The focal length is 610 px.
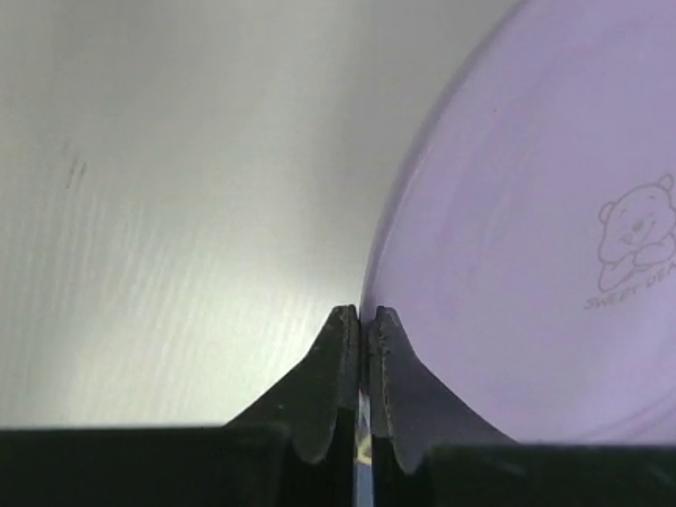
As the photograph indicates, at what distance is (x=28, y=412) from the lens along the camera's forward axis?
9.83 inches

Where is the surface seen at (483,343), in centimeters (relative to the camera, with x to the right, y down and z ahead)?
(4.2, 2.6, 17.4)

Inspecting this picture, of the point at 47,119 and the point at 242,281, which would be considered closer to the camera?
the point at 47,119

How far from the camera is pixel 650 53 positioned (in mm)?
141

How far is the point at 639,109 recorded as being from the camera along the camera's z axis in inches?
5.93

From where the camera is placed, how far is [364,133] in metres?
0.265

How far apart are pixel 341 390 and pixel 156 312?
7.06 inches

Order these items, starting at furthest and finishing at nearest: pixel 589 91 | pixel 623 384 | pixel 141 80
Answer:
pixel 141 80
pixel 623 384
pixel 589 91

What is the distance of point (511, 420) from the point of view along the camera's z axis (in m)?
0.192

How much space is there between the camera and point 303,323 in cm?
28.1

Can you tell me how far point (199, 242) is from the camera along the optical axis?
0.835ft

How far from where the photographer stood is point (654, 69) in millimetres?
144

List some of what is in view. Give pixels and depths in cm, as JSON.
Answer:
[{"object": "purple plate", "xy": [650, 198], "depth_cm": 17.0}]

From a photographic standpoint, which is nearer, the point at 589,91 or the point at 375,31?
the point at 589,91

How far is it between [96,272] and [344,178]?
109mm

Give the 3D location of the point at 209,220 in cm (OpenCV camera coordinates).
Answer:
(-5.3, -1.4, 25.4)

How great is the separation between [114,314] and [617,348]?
7.51 inches

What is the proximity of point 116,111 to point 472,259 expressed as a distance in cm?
14.9
